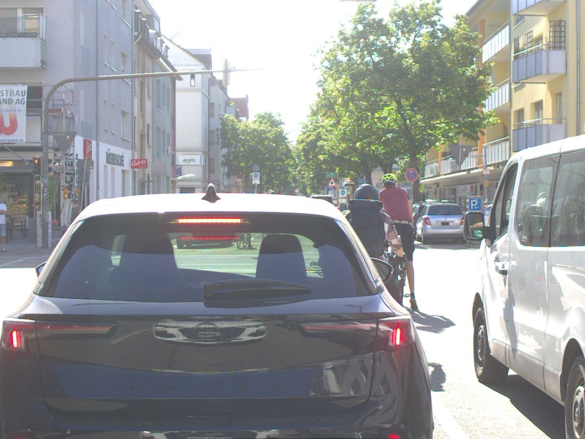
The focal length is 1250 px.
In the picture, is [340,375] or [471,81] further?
[471,81]

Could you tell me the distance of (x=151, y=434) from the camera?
4474 mm

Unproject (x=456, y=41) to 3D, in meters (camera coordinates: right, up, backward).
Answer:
(6.90, 7.44, -52.63)

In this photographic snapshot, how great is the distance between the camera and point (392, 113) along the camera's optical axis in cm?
6034

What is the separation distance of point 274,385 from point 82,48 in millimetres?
43607

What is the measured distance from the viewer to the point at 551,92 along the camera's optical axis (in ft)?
172

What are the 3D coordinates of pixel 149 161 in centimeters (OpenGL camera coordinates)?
(-713, 288, -6239)

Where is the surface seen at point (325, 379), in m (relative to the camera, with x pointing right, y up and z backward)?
(0.12, -0.60, -4.71)

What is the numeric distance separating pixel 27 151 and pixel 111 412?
143 ft

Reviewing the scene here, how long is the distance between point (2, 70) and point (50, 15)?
2810 millimetres

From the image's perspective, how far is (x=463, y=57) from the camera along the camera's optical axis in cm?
5877

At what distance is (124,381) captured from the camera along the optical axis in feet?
15.1

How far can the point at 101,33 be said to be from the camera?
50.0 m

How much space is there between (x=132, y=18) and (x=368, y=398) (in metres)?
56.0

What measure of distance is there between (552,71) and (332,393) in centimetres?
4433

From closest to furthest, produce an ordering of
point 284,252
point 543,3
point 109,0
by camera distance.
point 284,252 → point 543,3 → point 109,0

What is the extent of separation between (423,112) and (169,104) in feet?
84.0

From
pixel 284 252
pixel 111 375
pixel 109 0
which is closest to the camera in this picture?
pixel 111 375

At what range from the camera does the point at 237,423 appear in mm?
4433

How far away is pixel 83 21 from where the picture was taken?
46.8 m

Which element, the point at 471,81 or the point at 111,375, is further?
the point at 471,81

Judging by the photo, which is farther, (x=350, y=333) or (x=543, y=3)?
(x=543, y=3)

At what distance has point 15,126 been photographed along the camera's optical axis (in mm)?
44495
